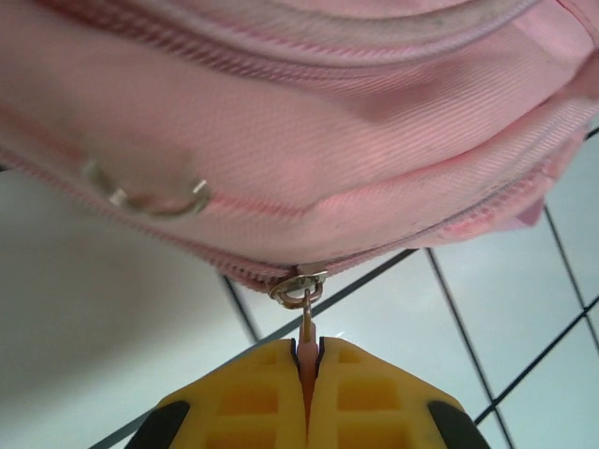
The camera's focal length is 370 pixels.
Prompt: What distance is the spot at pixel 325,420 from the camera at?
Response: 5.8 centimetres

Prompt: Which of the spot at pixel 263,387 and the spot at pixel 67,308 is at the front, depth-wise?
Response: the spot at pixel 263,387

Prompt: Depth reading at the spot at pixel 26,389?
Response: 11.9 centimetres

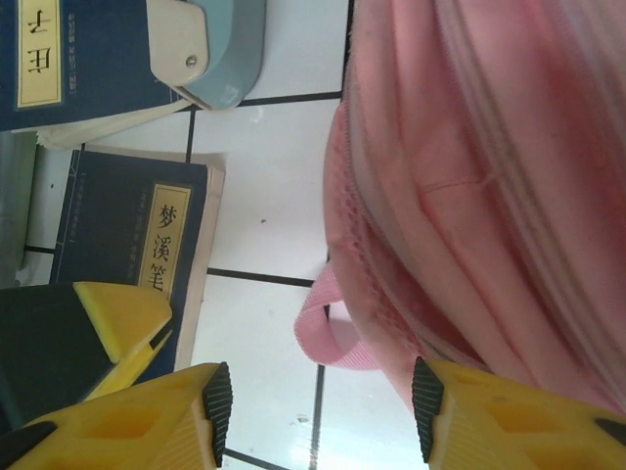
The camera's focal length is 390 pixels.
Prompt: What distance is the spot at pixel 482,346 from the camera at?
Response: 10.9 centimetres

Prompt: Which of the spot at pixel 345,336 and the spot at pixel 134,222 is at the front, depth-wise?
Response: the spot at pixel 345,336

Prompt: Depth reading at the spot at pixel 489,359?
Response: 10.9 centimetres

